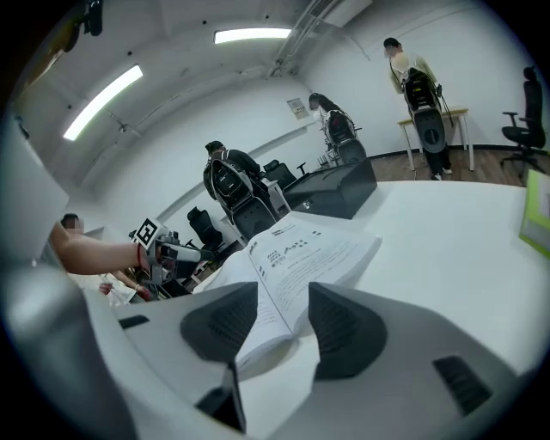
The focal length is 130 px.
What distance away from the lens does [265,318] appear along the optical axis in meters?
0.141

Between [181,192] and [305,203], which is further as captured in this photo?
[181,192]

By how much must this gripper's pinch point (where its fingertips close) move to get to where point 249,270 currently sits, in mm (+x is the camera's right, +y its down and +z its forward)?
(-63, 55, 165)

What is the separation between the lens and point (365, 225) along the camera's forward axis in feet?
0.651

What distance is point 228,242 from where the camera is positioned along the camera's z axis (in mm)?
2635

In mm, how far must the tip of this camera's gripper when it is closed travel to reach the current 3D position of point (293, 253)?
118

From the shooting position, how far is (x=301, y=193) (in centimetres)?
32.5

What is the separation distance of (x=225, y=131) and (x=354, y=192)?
289.3 centimetres

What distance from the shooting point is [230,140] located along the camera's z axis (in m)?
2.258

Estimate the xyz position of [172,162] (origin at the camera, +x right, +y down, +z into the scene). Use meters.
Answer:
(-2.069, -1.110, 1.911)

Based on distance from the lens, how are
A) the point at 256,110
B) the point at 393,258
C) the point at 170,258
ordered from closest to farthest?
1. the point at 393,258
2. the point at 170,258
3. the point at 256,110

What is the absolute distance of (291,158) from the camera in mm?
2859

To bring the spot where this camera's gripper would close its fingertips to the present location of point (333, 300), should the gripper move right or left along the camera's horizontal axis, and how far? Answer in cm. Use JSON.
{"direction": "right", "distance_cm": 3.9}

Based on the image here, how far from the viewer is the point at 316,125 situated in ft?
9.558

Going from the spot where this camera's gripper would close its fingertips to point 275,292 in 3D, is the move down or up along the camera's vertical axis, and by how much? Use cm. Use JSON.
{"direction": "down", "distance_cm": 4.9}

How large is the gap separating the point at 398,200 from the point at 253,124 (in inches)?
120.61

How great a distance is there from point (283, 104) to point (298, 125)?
0.630 metres

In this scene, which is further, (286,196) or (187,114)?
(187,114)

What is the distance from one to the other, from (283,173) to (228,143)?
4.185 feet

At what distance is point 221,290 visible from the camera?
79 mm

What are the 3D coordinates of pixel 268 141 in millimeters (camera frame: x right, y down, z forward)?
(-276, -1733, 2544)

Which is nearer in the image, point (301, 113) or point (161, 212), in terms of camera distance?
point (161, 212)

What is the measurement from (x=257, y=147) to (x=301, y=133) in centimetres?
120.5

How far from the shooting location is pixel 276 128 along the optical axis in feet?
8.340

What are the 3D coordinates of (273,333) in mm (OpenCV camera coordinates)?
(-8, 123, 115)

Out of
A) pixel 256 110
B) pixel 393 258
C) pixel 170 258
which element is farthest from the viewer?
pixel 256 110

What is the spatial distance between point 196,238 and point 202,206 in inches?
26.38
